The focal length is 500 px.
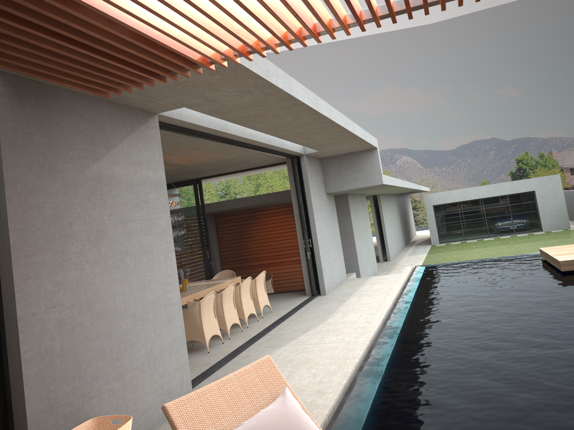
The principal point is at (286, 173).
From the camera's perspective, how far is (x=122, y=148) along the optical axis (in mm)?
5080

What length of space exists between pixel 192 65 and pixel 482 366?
13.9 ft

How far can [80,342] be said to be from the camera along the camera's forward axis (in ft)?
13.5

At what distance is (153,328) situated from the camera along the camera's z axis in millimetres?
5064

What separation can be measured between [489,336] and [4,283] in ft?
17.9

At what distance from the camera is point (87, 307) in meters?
4.24

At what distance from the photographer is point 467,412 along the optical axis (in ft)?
13.6

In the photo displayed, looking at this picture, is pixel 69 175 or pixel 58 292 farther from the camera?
pixel 69 175

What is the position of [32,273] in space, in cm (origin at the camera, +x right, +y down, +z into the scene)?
(-194, 76, 377)

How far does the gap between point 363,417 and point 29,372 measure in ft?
9.03

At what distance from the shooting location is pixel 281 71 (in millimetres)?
5659

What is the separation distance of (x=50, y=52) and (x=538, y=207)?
2658 cm

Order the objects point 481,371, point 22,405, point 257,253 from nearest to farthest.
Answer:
point 22,405 → point 481,371 → point 257,253

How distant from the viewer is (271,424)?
84.2 inches

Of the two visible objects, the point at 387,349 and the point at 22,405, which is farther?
the point at 387,349

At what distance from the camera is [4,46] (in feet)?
9.87

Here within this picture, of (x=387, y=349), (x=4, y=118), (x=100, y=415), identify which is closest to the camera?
(x=4, y=118)

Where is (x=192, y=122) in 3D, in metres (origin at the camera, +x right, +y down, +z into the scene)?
(-1.26, -0.68, 6.60)

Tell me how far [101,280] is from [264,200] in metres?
8.97

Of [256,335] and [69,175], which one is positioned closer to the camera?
[69,175]

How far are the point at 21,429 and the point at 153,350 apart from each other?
1565mm

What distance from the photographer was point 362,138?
1042 cm

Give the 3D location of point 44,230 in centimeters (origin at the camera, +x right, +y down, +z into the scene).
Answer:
(-193, 45, 395)
